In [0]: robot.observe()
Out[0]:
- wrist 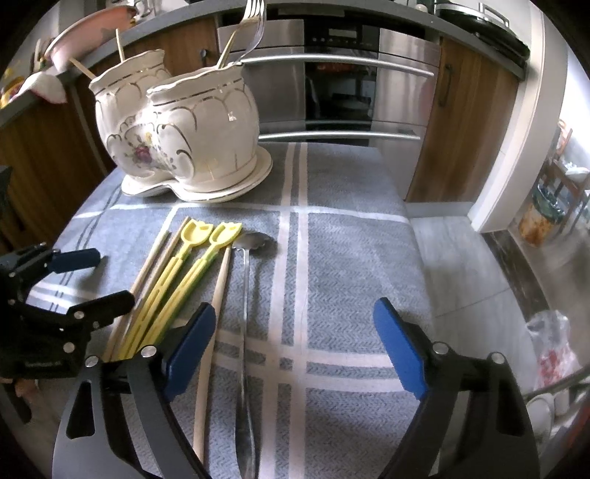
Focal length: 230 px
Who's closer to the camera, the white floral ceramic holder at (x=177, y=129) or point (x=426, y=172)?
The white floral ceramic holder at (x=177, y=129).

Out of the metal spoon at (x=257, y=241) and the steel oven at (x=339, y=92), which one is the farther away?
The steel oven.

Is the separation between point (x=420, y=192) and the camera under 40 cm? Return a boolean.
False

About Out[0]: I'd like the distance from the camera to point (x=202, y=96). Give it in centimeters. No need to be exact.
12 cm.

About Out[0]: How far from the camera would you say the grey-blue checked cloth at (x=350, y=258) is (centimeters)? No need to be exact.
16 cm.

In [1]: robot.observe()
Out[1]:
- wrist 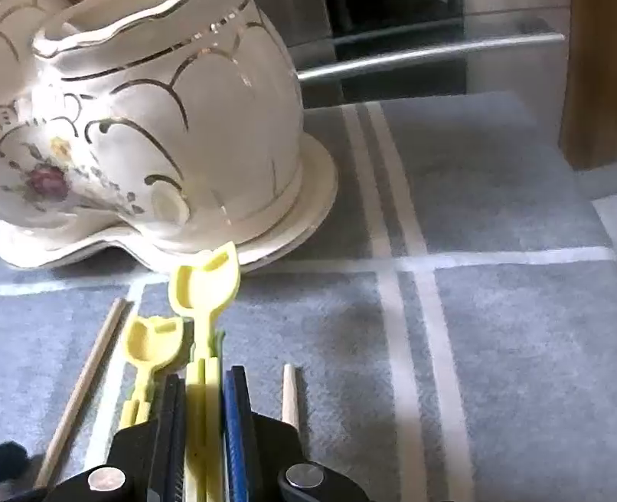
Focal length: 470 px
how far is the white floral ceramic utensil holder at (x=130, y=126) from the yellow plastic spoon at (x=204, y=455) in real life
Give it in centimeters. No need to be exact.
10 cm.

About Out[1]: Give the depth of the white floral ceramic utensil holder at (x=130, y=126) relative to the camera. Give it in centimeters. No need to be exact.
13 cm.

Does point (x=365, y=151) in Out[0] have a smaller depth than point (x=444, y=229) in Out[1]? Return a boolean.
False

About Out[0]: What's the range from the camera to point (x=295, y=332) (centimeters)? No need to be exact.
12 cm.

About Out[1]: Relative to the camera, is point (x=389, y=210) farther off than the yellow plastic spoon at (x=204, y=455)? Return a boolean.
True

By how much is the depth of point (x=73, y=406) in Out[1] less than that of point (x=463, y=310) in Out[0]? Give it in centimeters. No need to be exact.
44 cm.

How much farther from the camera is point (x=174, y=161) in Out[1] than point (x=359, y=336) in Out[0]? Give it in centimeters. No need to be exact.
2 cm.

